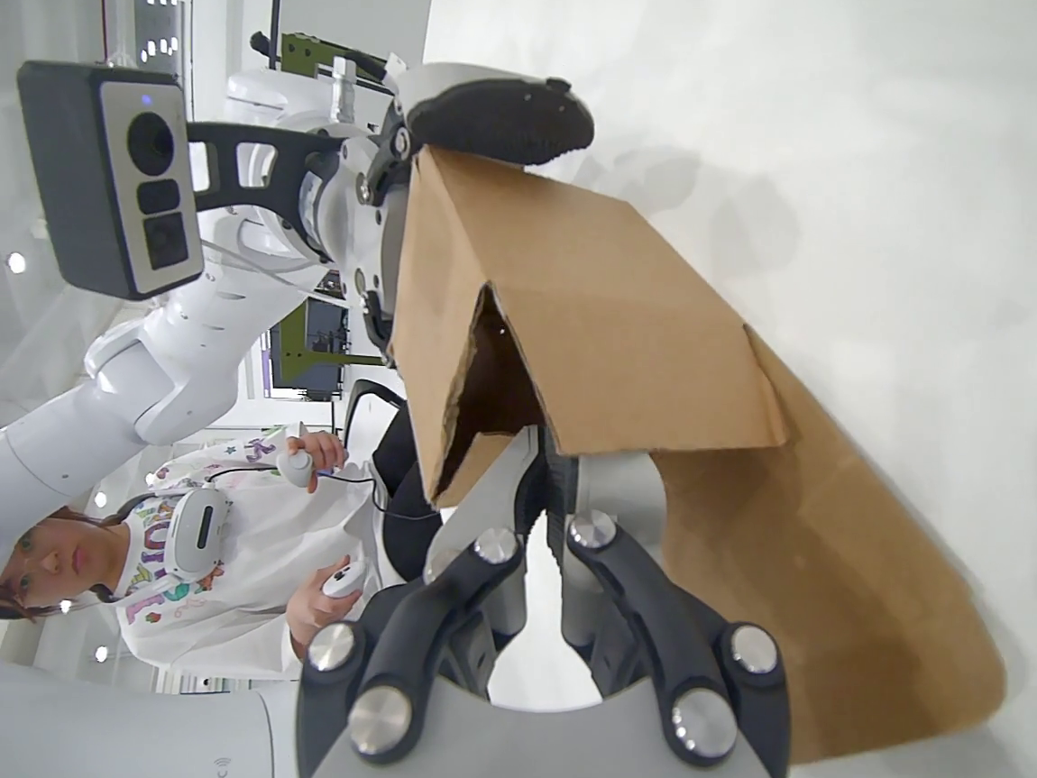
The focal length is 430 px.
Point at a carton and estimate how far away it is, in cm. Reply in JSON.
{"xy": [543, 303], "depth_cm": 9.5}
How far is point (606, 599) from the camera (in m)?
0.081
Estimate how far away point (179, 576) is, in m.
0.662
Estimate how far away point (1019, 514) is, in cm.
6.9
